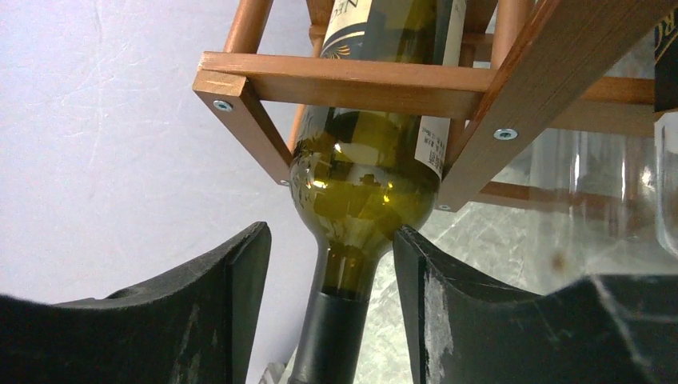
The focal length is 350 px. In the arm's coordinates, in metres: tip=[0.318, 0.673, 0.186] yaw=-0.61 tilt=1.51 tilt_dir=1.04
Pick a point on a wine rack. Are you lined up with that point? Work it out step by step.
Wine rack: pixel (344, 82)
Going straight down, the gripper lands at: (347, 239)
Offset right in the image ≈ 0.046 m
Offset up in the image ≈ 0.031 m
Image right, in the arm's axes = (cos(yaw), sin(yaw)) = (cos(-0.61), sin(-0.61)) = (0.820, -0.573)
Image up, in the arm's axes = (-sin(yaw), cos(yaw)) = (0.573, 0.820)
Move = offset right * image right + offset up * image up = 0.046 * (0.820, -0.573) + 0.031 * (0.573, 0.820) = (0.055, -0.001) m
Goal = tip + move = (0.318, 0.673) + (0.055, -0.001) = (0.373, 0.672) m
Distance to move = sqrt(0.055^2 + (-0.001)^2) = 0.055 m
Lined up (within 0.02 m)? 0.055 >= 0.02, so no
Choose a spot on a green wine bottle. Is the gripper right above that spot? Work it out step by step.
Green wine bottle: pixel (363, 184)
Going straight down, the gripper lands at: (347, 239)
Offset right in the image ≈ 0.019 m
Offset up in the image ≈ 0.017 m
Image right, in the arm's axes = (cos(yaw), sin(yaw)) = (cos(-0.61), sin(-0.61)) = (0.820, -0.573)
Image up, in the arm's axes = (-sin(yaw), cos(yaw)) = (0.573, 0.820)
Move = offset right * image right + offset up * image up = 0.019 * (0.820, -0.573) + 0.017 * (0.573, 0.820) = (0.025, 0.003) m
Goal = tip + move = (0.318, 0.673) + (0.025, 0.003) = (0.343, 0.676) m
Distance to move = sqrt(0.025^2 + 0.003^2) = 0.025 m
Lined up (within 0.02 m)? 0.025 >= 0.02, so no
